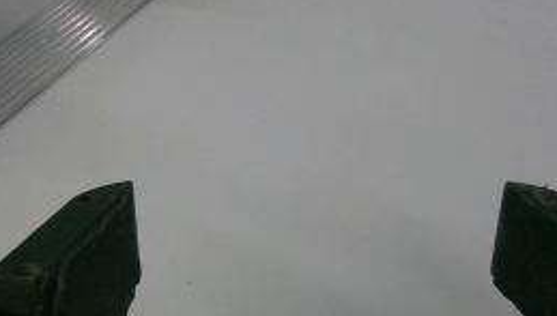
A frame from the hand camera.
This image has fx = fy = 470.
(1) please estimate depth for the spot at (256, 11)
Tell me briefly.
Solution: 29.6 cm, roughly.
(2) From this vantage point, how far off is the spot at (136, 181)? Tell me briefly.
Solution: Somewhere near 22.1 cm.
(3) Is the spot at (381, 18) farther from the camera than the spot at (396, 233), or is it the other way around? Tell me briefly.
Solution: Farther: the spot at (381, 18)
